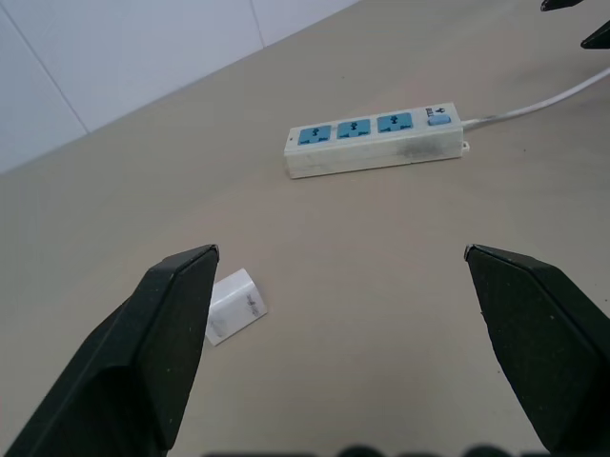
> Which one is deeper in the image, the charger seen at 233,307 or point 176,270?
I think the charger seen at 233,307.
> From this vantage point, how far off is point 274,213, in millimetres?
That's 353 millimetres.
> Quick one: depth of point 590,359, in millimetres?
The camera is 60 millimetres from point 590,359.
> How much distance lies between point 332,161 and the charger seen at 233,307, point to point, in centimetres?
About 18 centimetres.
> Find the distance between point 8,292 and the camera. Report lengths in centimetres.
I'd estimate 35 centimetres.
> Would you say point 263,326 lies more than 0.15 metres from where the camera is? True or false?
True.
